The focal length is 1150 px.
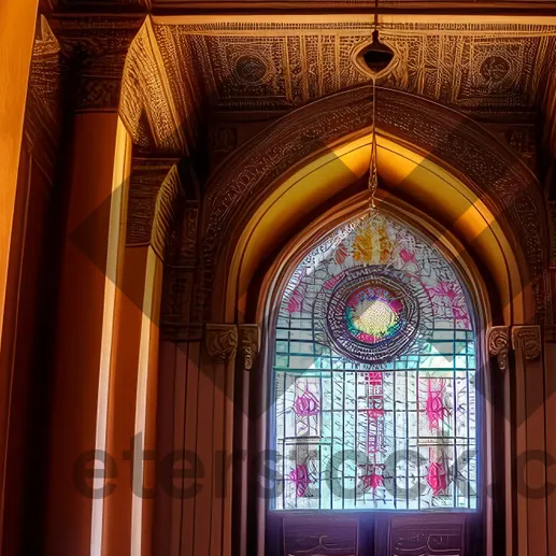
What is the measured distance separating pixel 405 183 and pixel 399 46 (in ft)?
7.75

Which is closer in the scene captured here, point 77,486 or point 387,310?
point 77,486

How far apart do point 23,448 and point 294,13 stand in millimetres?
4124

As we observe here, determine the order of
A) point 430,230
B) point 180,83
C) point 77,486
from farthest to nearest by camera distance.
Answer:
point 430,230 → point 180,83 → point 77,486

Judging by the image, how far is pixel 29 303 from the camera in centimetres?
914

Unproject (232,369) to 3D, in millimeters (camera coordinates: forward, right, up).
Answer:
(12070, -460, -947)

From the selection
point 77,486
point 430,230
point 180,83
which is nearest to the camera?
point 77,486

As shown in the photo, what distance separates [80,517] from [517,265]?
568 centimetres

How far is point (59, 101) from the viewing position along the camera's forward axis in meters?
9.30

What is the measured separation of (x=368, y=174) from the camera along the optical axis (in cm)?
1285

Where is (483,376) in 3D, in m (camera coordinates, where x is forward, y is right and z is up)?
(12.55, 2.25, -1.09)

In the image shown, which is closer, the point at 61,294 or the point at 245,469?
the point at 61,294

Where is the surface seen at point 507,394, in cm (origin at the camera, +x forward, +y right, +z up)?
(1205, 242, -123)

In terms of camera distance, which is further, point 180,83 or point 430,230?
point 430,230

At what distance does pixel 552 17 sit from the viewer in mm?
9395

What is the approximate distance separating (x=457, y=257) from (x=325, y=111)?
234cm

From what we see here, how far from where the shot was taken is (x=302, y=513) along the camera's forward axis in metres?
12.4

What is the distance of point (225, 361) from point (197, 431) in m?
0.77

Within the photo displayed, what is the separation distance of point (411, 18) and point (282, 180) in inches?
114

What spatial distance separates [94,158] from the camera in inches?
350

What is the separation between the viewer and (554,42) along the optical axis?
417 inches

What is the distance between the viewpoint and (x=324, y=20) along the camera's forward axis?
979 cm

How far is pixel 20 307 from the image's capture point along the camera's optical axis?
906 cm
